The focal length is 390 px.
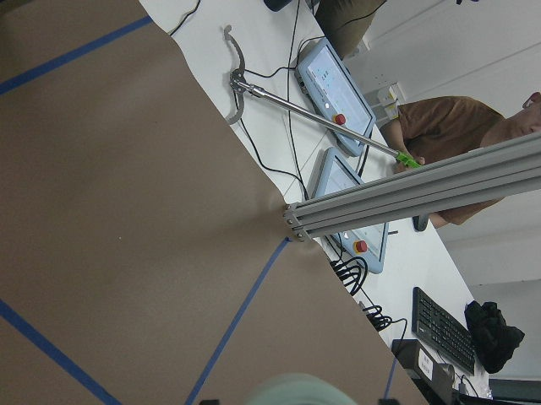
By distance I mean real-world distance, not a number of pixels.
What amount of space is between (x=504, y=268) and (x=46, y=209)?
2.46 metres

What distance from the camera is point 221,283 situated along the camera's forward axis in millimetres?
551

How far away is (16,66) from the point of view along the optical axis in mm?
424

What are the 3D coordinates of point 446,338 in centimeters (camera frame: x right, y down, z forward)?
(56.0, 42.9, 124.7)

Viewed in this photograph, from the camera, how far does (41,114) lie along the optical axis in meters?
0.43

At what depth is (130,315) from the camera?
1.476 ft

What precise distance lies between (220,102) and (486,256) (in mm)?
2149

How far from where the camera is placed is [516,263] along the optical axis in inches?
87.20

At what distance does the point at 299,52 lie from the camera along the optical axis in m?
1.05

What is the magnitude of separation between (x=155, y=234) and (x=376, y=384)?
0.54m

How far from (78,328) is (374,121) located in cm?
103.0

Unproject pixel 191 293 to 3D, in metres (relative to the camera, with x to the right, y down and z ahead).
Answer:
(-0.104, 0.117, 0.514)

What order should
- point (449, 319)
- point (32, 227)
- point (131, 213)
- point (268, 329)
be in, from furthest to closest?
point (449, 319) → point (268, 329) → point (131, 213) → point (32, 227)

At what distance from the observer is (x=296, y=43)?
1.05m

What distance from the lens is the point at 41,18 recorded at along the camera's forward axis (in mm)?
456

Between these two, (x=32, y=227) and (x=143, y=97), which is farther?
(x=143, y=97)

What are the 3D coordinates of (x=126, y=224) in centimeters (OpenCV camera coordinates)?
(-17.3, 2.4, 47.2)

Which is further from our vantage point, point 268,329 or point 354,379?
point 354,379

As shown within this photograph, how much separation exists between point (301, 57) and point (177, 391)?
2.828ft

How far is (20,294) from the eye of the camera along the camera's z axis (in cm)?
37.9

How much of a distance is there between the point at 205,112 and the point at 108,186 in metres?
0.21

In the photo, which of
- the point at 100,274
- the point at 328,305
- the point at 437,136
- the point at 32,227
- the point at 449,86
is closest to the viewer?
the point at 32,227

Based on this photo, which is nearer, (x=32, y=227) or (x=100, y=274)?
(x=32, y=227)
